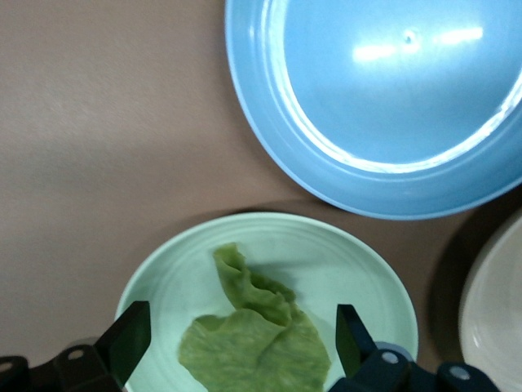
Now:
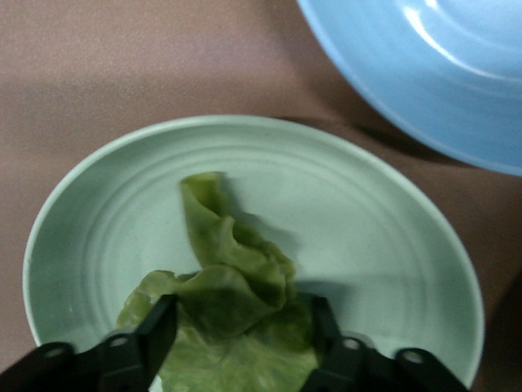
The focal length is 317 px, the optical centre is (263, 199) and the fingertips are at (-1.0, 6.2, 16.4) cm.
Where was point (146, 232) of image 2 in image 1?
[189, 289]
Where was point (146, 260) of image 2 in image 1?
[190, 309]
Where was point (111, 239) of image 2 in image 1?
[165, 300]
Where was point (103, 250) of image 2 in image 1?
[160, 308]
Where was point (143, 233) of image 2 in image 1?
[187, 291]
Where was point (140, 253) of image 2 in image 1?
[186, 305]
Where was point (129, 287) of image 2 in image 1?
[180, 330]
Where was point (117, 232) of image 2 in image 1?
[169, 294]
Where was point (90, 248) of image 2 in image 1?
[152, 309]
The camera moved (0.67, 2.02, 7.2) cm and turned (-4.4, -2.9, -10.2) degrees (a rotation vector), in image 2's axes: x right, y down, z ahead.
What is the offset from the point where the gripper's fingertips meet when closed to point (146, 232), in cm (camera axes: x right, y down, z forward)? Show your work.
Same point in image 1: (189, 289)
Lens distortion: small
Corrected for the turn = (189, 289) rotated by (4.4, 2.9, 10.2) degrees = (195, 250)
Parallax in x = 195 - 146 = 49 px
Pixels from centre = 195 - 263 = -68 px
Depth = (focal length * move right - pixels from centre * move ahead) / parallax = (317 * 0.67 - (-68) * 7.2) / 49 = (212.39 - (-489.6)) / 49 = 701.99 / 49 = 14.3 cm
Right of the camera = (x - centre x) * depth / focal length = (146 - 263) * 14.3 / 317 = -5.3 cm
Down from the camera = (y - centre y) * depth / focal length = (232 - 199) * 14.3 / 317 = 1.5 cm
Offset = (right, down, depth) - fingertips = (-5.3, 1.5, 14.3) - (-1.0, 6.2, 16.4) = (-4.3, -4.7, -2.1) cm
Is that point where the fingertips would close? no
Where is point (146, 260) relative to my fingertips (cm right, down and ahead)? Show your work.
Same point in image 1: (190, 309)
Lens distortion: small
Corrected for the turn = (190, 309) rotated by (4.4, 2.9, 10.2) degrees = (192, 269)
Parallax in x = 192 - 146 = 46 px
Pixels from centre = 192 - 263 = -71 px
Depth = (focal length * move right - pixels from centre * move ahead) / parallax = (317 * 0.67 - (-71) * 7.2) / 46 = (212.39 - (-511.2)) / 46 = 723.59 / 46 = 15.7 cm
Right of the camera = (x - centre x) * depth / focal length = (146 - 263) * 15.7 / 317 = -5.8 cm
Down from the camera = (y - centre y) * depth / focal length = (260 - 199) * 15.7 / 317 = 3.0 cm
Offset = (right, down, depth) - fingertips = (-5.8, 3.0, 15.7) - (-1.0, 6.2, 16.4) = (-4.8, -3.2, -0.7) cm
Is that point where the fingertips would close? no
